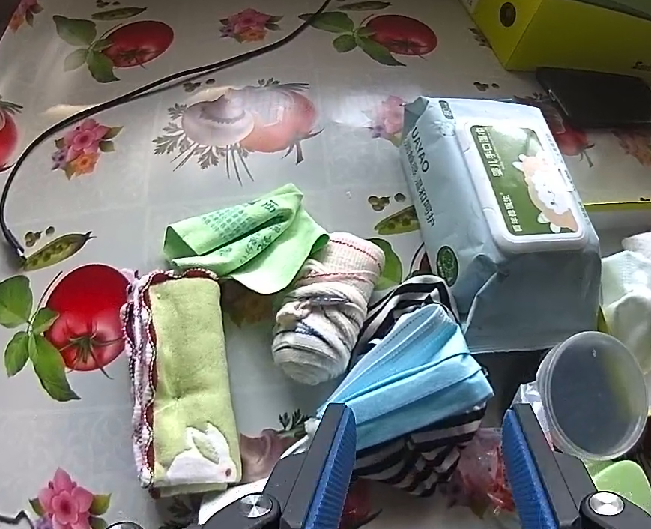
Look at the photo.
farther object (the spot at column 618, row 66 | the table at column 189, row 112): the spot at column 618, row 66
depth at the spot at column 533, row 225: 9.1 in
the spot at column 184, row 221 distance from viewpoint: 10.7 in
